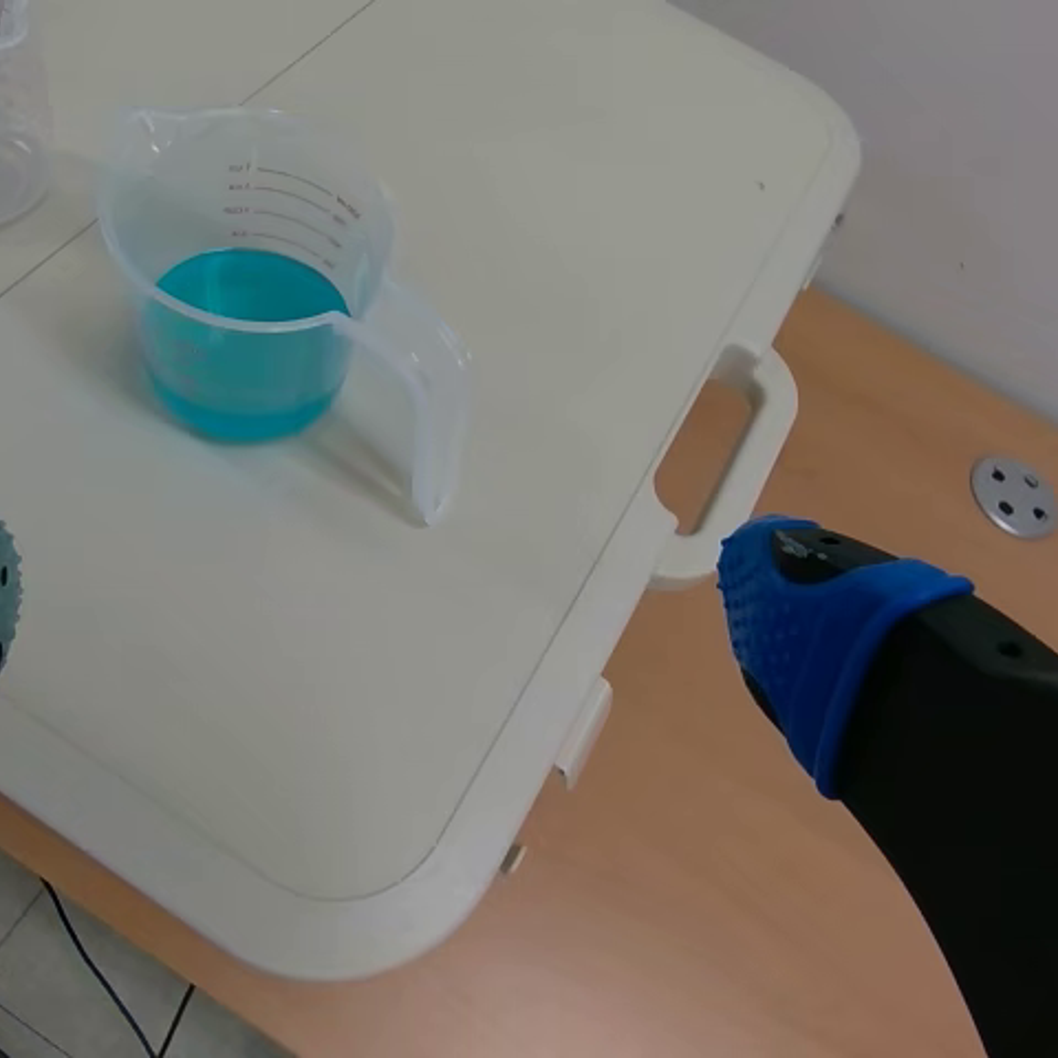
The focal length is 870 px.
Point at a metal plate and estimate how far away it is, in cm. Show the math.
Location: (1017, 501)
Endpoints: (979, 461), (1049, 531)
Size in pixels = sqrt((1049 - 979)^2 + (531 - 461)^2) = 99 px
True size: about 8.1 cm
Depth = focal length * true size / size in pixels = 870 * 8.1 / 99 = 71.2 cm
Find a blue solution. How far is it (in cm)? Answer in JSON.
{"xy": [232, 384], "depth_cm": 29.1}
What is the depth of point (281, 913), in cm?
26.0
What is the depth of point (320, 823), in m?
0.275
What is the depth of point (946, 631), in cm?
8.0
